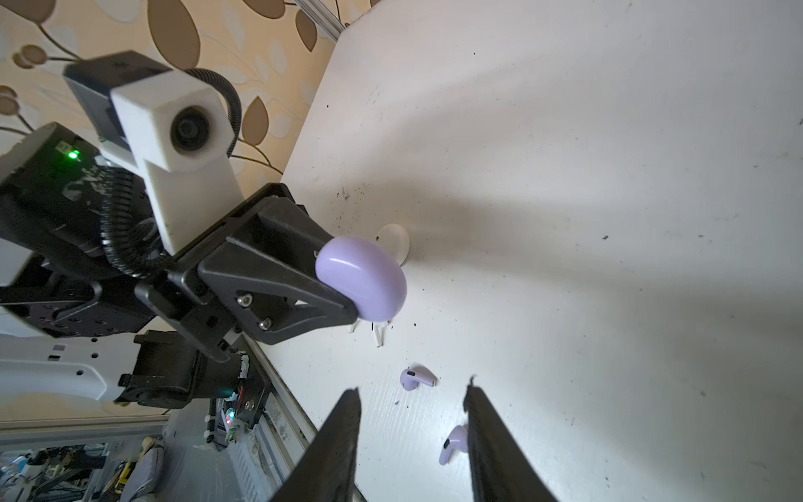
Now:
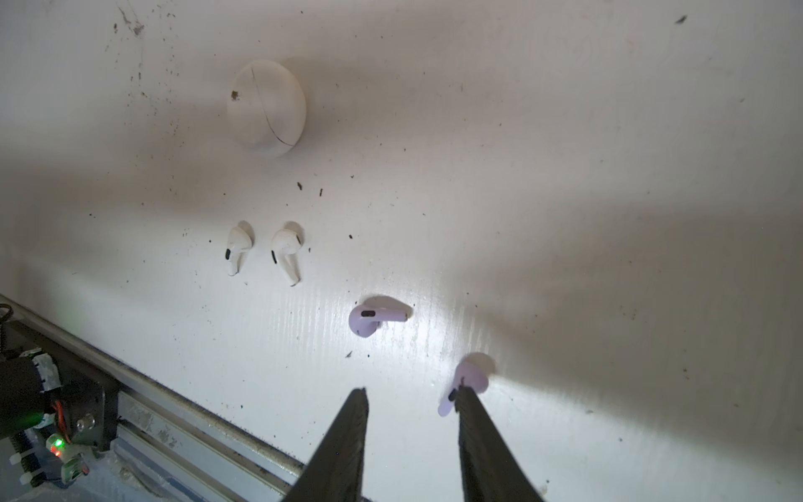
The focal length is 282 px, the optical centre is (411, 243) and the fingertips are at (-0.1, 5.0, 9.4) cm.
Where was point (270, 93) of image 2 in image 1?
[392, 241]
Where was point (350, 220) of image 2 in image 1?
[416, 314]
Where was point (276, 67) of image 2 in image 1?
[399, 228]
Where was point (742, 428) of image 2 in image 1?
out of view
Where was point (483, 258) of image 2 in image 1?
[483, 356]
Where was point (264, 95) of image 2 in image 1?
[389, 241]
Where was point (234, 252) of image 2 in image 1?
[354, 319]
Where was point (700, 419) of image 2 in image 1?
out of view
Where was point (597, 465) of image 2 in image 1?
out of view
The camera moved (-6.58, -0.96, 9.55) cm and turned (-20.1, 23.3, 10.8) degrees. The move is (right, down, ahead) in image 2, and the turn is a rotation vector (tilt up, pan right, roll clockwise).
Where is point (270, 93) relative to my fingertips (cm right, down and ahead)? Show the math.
In image 1: (392, 241)
Lens distortion: small, but non-square pixels can throw off triangulation
Depth by eye ≈ 15.3 cm
Right of the camera ≈ -7.7 cm
Down from the camera ≈ -7.6 cm
From the fingertips = (right, down, depth) − fingertips = (-7.7, -7.6, 15.3) − (-0.1, 5.0, 9.4) = (-7.6, -12.6, 5.9) cm
Between the fingers? no
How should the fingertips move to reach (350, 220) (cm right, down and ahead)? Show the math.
In image 1: (416, 314)
Lens distortion: small
Corrected for the turn = (416, 314) rotated by (20.1, -23.3, -10.8) degrees = (301, 223)
Shift in x = 301 − 350 = -49 px
Pixels from centre = 301 − 411 = -110 px
Depth = (focal length × move right − pixels from centre × move ahead) ÷ shift = (282 × (-6.58) − (-110) × 9.55) ÷ (-49) = (-1855.56 − (-1050.5)) ÷ (-49) = -805.06 ÷ (-49) = 16.4 cm
Right of the camera = (x − centre x) × depth ÷ focal length = (350 − 411) × 16.4 ÷ 282 = -3.5 cm
Down from the camera = (y − centre y) × depth ÷ focal length = (220 − 243) × 16.4 ÷ 282 = -1.3 cm
From the fingertips = (right, down, depth) − fingertips = (-3.5, -1.3, 16.4) − (-0.1, 5.0, 9.4) = (-3.4, -6.3, 7.0) cm
Between the fingers? no
